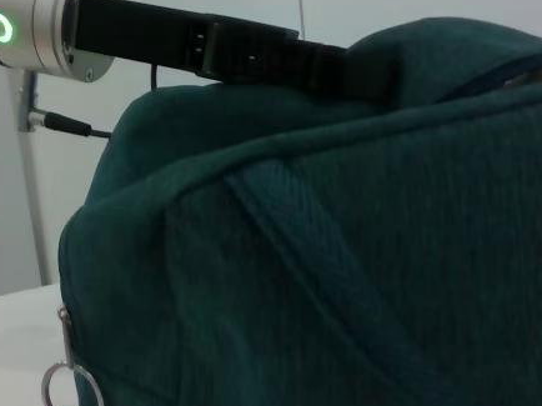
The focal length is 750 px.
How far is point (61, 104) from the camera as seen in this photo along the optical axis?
114.2cm

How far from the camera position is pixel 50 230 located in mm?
1314

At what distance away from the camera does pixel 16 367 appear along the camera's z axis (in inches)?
20.48

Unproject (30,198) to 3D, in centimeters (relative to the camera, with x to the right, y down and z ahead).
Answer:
(-43.7, -0.9, 135.9)

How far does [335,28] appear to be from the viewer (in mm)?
643

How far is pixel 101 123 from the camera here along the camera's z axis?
104.6 cm

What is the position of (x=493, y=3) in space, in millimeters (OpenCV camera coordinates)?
(147, -132, 519)

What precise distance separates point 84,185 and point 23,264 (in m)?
0.324

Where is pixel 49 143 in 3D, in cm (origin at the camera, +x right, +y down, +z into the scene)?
(-36.1, -9.8, 122.1)

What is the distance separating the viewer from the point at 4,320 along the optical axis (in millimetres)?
628

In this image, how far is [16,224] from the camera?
136.1cm

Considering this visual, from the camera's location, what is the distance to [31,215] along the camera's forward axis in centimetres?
136.8

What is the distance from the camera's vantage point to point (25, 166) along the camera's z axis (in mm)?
1349
